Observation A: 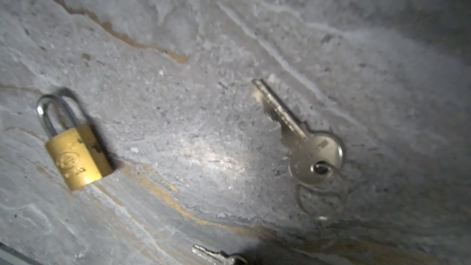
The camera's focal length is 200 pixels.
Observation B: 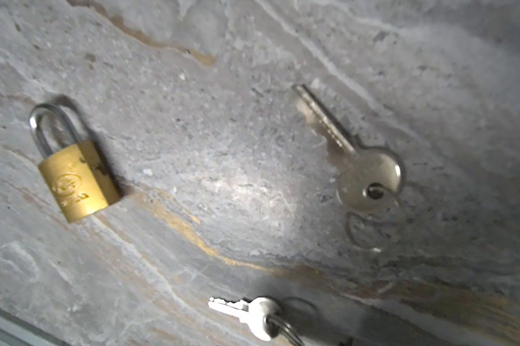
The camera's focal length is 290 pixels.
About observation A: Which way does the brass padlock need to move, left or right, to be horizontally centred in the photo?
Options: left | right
right
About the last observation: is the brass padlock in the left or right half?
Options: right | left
left
